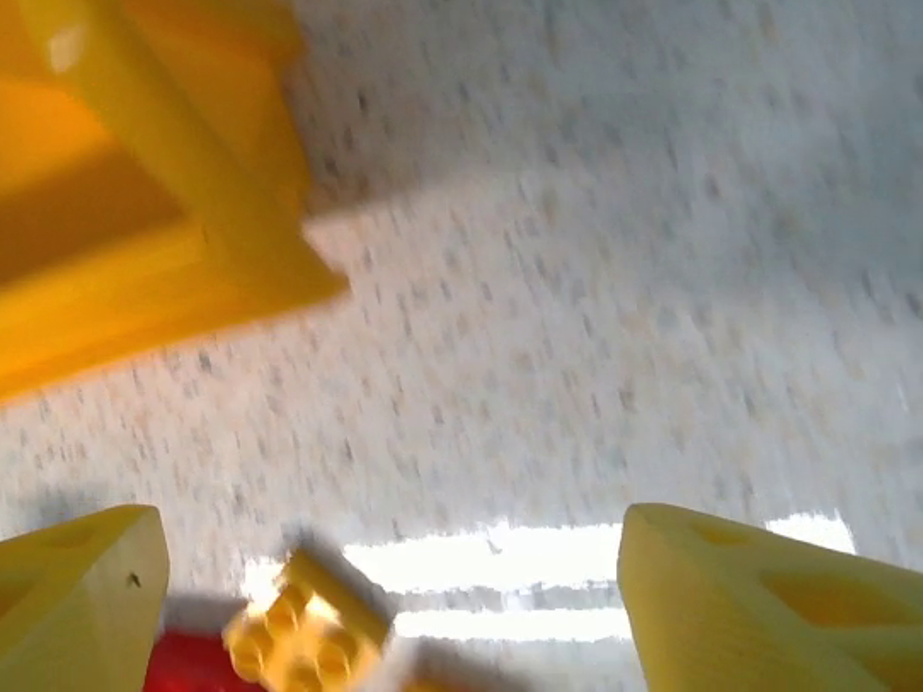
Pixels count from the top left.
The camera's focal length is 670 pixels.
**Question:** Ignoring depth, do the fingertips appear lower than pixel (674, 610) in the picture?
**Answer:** No.

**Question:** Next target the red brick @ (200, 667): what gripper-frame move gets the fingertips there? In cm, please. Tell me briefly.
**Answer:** 4.8 centimeters to the left, 9.1 centimeters down and 4.2 centimeters forward.

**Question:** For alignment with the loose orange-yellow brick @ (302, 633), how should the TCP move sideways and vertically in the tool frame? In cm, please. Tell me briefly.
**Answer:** Correction is 2.0 centimeters to the left and 7.3 centimeters down.

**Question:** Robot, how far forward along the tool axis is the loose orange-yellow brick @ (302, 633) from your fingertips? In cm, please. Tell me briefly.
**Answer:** It's 3.8 centimeters.

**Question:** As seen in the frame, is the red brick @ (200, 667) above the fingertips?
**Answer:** No.

